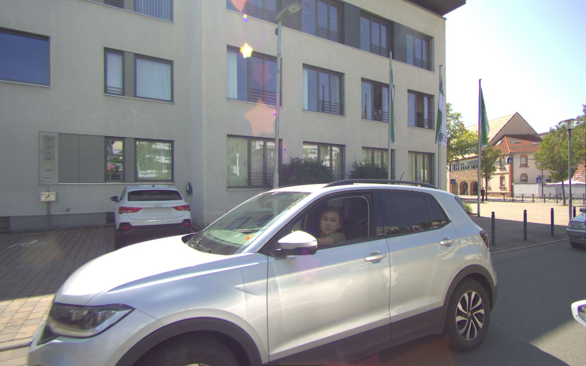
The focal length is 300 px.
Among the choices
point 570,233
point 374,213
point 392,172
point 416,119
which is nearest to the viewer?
point 374,213

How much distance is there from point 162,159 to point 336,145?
792 centimetres

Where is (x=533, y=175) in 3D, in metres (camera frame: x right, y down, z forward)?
(35.11, -1.43, 44.19)

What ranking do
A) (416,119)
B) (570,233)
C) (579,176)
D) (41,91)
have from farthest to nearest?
(579,176)
(416,119)
(41,91)
(570,233)

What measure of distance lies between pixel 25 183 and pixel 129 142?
3493 millimetres

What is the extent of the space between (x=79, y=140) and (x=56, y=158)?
951mm

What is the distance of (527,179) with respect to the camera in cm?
4637

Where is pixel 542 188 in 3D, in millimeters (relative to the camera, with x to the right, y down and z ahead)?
(36244, 482, 44036)

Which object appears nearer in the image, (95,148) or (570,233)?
(570,233)

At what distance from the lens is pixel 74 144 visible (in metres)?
11.0

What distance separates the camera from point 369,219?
9.01 ft

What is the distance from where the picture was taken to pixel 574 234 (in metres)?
7.91

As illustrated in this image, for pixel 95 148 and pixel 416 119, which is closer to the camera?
pixel 95 148

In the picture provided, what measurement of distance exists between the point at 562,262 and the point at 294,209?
6859 mm

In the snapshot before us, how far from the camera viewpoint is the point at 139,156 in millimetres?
12430

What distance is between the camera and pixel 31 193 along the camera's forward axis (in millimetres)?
10355

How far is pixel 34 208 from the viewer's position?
34.1 feet

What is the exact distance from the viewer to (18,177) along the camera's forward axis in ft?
33.8

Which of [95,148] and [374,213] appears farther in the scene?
[95,148]

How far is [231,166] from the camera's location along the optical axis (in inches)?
465

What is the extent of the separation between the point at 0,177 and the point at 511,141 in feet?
216

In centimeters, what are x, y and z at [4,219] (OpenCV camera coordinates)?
(-1017, 115, 1050)

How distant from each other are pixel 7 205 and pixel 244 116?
8.43m
